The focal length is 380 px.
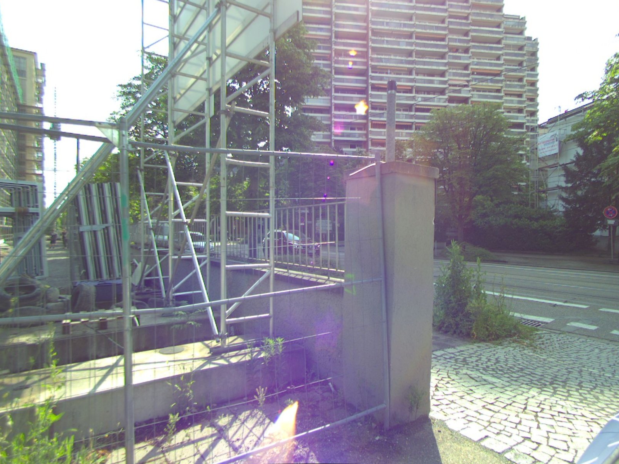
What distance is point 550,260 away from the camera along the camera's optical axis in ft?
66.2

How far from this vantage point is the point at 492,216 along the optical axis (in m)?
29.0

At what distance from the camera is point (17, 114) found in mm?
1797

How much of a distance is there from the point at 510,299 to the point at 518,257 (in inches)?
593

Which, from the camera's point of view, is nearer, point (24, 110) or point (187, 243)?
point (24, 110)

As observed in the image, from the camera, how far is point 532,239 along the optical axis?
26.0 meters

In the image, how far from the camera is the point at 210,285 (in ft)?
16.8

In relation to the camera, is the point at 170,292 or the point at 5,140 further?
the point at 5,140

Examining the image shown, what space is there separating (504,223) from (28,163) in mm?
67773

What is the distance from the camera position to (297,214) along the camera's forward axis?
13.4ft

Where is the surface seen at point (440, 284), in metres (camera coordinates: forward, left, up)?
(6.55, -2.25, -0.86)

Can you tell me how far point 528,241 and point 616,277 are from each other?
13.9 m

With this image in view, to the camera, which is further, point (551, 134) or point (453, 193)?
point (551, 134)

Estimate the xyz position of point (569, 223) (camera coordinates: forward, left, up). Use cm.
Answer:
(2478, -1698, 52)

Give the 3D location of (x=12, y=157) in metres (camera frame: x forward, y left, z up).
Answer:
(58.41, 44.64, 10.87)

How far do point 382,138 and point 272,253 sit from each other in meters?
2.04

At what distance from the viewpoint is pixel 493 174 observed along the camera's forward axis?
23.4 meters

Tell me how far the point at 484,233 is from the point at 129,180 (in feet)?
91.0

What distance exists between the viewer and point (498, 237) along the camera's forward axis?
2808 cm

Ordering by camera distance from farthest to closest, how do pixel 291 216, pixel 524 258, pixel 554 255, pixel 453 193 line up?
1. pixel 453 193
2. pixel 554 255
3. pixel 524 258
4. pixel 291 216

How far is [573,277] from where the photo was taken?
13013 millimetres

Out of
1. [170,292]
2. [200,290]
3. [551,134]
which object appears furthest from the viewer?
[551,134]

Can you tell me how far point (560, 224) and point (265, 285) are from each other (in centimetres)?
2316
